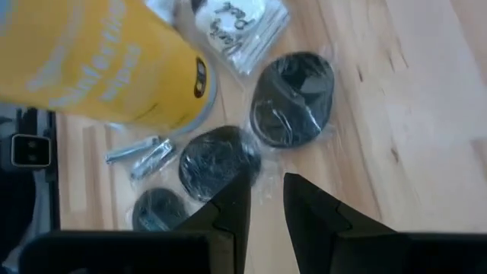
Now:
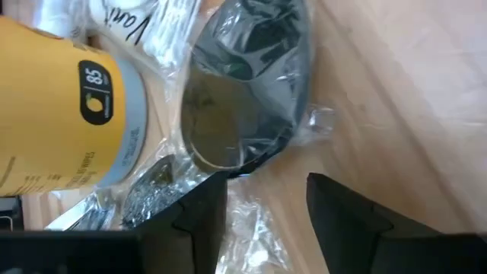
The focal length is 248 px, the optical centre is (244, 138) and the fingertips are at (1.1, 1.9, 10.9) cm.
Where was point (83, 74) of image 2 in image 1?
[197, 67]
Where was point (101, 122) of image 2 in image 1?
[198, 96]
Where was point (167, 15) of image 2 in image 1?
[251, 44]
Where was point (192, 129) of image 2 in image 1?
[262, 119]
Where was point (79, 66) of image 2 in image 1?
[196, 61]
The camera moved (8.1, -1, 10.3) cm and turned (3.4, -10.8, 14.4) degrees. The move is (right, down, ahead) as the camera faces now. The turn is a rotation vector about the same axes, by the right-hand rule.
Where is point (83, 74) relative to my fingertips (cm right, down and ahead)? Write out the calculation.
In image 1: (197, 67)
Lens distortion: small
Without the rotation = (197, 67) rotated by (-3.4, 10.8, -14.4) degrees = (230, 92)
Shift in x = 230 - 83 = 147 px
Pixels from centre = 230 - 244 = -14 px
Depth = (focal length · move right - pixels from centre · move ahead) / shift = (248 · 8.1 - (-14) · 10.3) / 147 = (2008.8 - (-144.2)) / 147 = 2153 / 147 = 14.6 cm
Right of the camera = (x - centre x) · depth / focal length = (83 - 244) · 14.6 / 248 = -9.5 cm
Down from the camera = (y - centre y) · depth / focal length = (74 - 138) · 14.6 / 248 = -3.8 cm
Offset = (right, down, depth) - fingertips = (-9.5, -3.8, 14.6) - (1.1, 1.9, 10.9) = (-10.6, -5.7, 3.7) cm
Would closing now pinch that exact spot? no
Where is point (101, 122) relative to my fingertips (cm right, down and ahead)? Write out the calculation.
In image 1: (198, 96)
Lens distortion: small
Without the rotation = (198, 96) rotated by (-3.4, 10.8, -14.4) degrees = (238, 118)
Shift in x = 238 - 101 = 137 px
Pixels from centre = 238 - 244 = -6 px
Depth = (focal length · move right - pixels from centre · move ahead) / shift = (248 · 8.1 - (-6) · 10.3) / 137 = (2008.8 - (-61.8)) / 137 = 2070.6 / 137 = 15.1 cm
Right of the camera = (x - centre x) · depth / focal length = (101 - 244) · 15.1 / 248 = -8.7 cm
Down from the camera = (y - centre y) · depth / focal length = (122 - 138) · 15.1 / 248 = -1.0 cm
Offset = (right, down, depth) - fingertips = (-8.7, -1.0, 15.1) - (1.1, 1.9, 10.9) = (-9.8, -2.9, 4.2) cm
Would closing now pinch that exact spot? no
